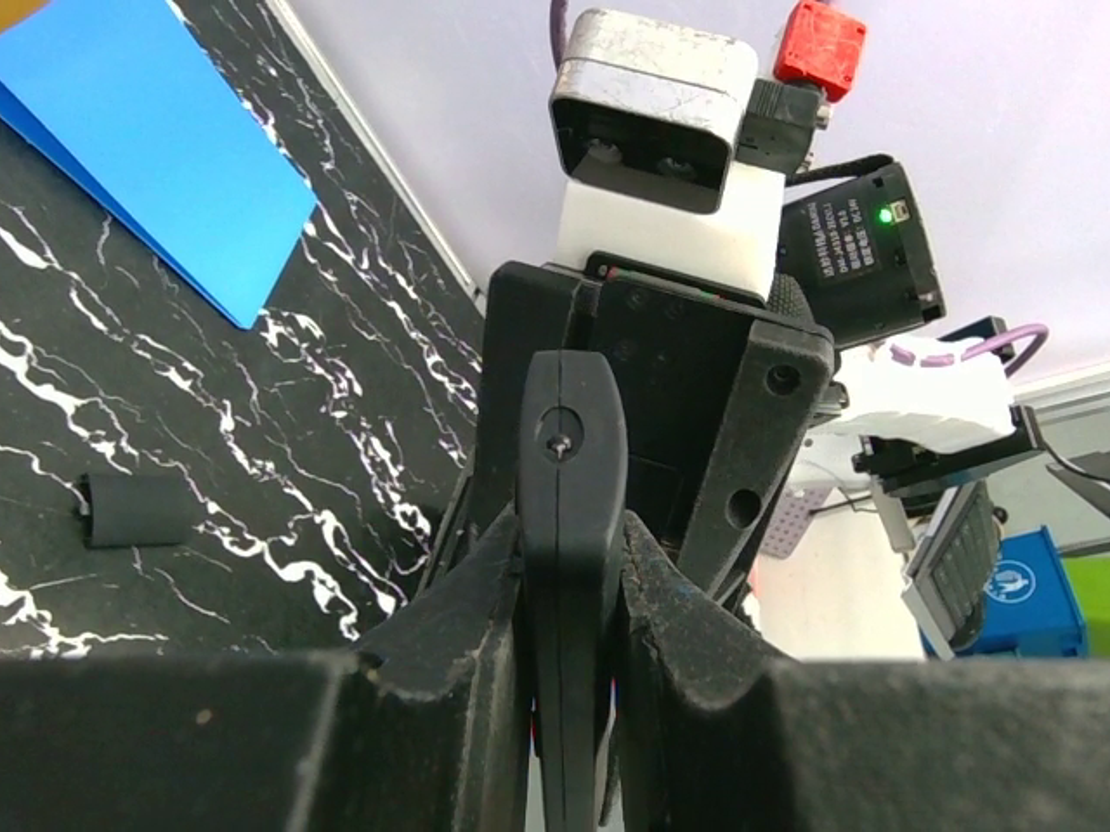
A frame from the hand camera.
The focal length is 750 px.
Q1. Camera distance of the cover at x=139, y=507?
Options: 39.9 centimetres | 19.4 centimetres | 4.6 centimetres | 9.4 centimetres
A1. 39.9 centimetres

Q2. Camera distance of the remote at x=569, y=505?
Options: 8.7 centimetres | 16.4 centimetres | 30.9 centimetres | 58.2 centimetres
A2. 8.7 centimetres

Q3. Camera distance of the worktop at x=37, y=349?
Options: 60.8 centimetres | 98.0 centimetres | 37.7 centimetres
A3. 37.7 centimetres

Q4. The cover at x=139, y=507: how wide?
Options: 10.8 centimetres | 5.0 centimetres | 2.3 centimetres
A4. 5.0 centimetres

